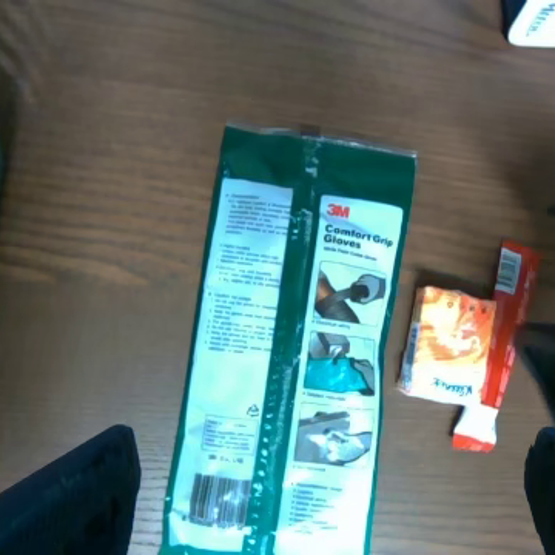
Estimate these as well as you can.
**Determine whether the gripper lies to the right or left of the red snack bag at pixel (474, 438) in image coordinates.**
left

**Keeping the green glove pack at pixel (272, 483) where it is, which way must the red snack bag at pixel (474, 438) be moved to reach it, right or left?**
left

